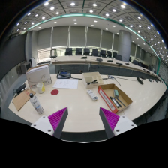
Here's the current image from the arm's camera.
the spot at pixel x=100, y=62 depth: 193.7 centimeters
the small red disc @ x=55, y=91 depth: 64.3 centimeters
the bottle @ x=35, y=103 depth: 33.3 centimeters
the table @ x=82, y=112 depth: 46.6 centimeters
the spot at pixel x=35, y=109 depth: 35.0 centimeters
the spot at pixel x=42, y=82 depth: 67.4 centimeters
